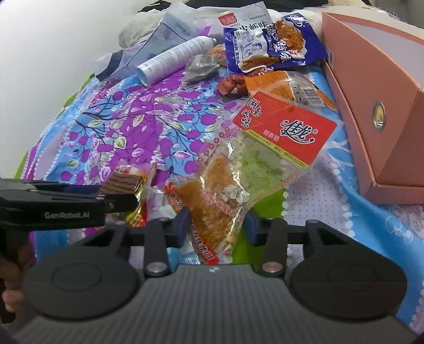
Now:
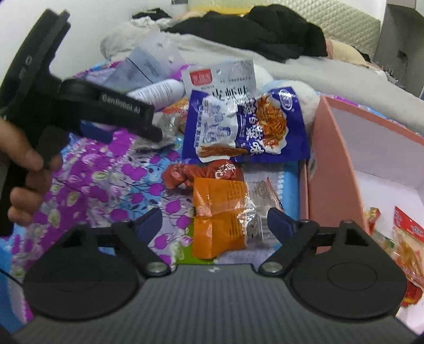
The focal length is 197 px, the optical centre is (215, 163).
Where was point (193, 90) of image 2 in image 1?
[224, 28]
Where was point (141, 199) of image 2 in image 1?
[201, 106]
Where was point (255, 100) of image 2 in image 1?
[274, 24]
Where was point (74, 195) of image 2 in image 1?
[139, 117]
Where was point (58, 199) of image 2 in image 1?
[122, 129]
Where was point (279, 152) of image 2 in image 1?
[303, 57]
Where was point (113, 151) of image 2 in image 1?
[167, 87]
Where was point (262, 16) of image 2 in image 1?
out of view
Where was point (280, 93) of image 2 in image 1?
[291, 17]
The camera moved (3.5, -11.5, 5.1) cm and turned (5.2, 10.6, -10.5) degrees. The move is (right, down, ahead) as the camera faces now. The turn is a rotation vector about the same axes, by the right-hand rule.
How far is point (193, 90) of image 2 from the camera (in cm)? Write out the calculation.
Match in image 1: (224, 28)
Lens distortion: too large to triangulate
Depth by eye: about 28.2 cm
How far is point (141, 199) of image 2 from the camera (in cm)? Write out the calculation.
Match in image 1: (201, 106)
Lens distortion: too large to triangulate
Depth by eye: about 24.0 cm
